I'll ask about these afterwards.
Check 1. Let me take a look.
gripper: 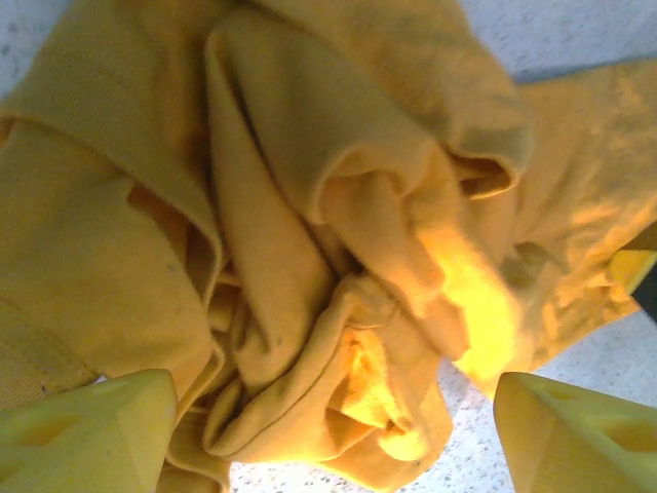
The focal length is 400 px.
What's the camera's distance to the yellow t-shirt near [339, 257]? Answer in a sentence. The yellow t-shirt near [339, 257] appears at a camera distance of 153 millimeters.
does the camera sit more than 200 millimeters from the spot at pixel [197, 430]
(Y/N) N
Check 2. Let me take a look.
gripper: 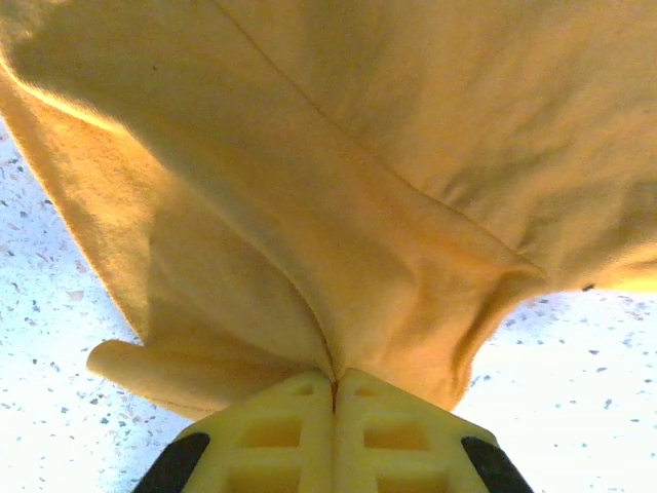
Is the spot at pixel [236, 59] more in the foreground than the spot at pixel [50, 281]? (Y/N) Y
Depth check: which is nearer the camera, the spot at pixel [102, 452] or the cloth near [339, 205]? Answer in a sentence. In the comparison between the spot at pixel [102, 452] and the cloth near [339, 205], the closer to the camera is the cloth near [339, 205].
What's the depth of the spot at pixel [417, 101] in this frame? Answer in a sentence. The estimated depth of the spot at pixel [417, 101] from the camera is 109 millimeters.
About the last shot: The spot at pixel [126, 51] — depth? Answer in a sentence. In camera coordinates, the spot at pixel [126, 51] has a depth of 102 millimeters.
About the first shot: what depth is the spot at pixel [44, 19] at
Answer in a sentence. The distance from the camera to the spot at pixel [44, 19] is 124 millimeters.
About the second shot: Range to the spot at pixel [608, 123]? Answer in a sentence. Along the camera's viewing axis, the spot at pixel [608, 123] is 110 millimeters out.
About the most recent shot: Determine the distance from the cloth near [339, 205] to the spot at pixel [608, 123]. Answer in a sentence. The distance from the cloth near [339, 205] to the spot at pixel [608, 123] is 79 millimeters.
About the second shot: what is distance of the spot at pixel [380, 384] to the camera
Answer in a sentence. The image puts the spot at pixel [380, 384] at a depth of 80 millimeters.
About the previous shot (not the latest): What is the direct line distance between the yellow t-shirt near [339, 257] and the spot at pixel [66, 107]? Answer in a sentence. The yellow t-shirt near [339, 257] and the spot at pixel [66, 107] are 98 millimeters apart.
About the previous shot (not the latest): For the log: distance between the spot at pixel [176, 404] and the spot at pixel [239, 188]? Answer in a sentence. distance from the spot at pixel [176, 404] to the spot at pixel [239, 188] is roughly 68 millimeters
